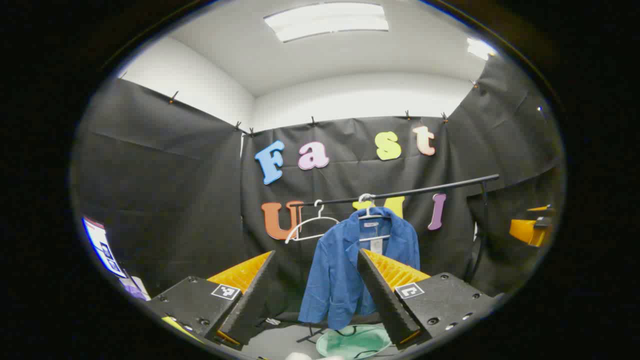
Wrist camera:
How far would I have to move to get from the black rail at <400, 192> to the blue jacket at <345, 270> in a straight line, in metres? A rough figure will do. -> 0.35 metres
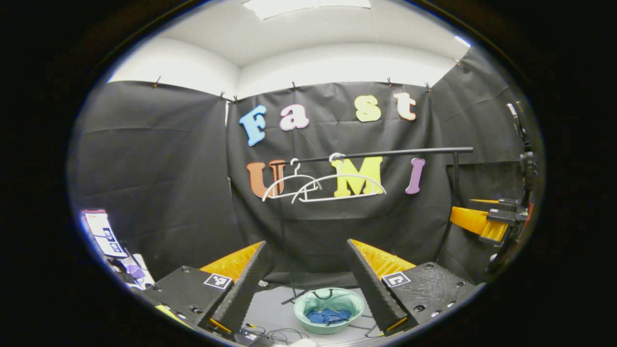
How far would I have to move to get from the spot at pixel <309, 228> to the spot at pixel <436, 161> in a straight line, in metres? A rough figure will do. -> 1.02 metres
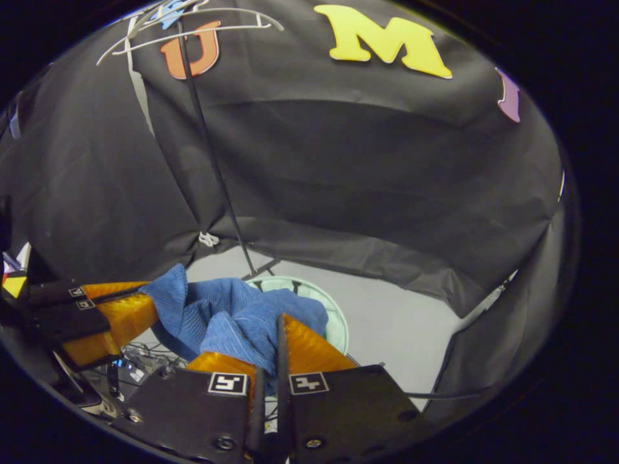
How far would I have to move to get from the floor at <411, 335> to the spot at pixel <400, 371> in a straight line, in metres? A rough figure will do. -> 0.19 metres
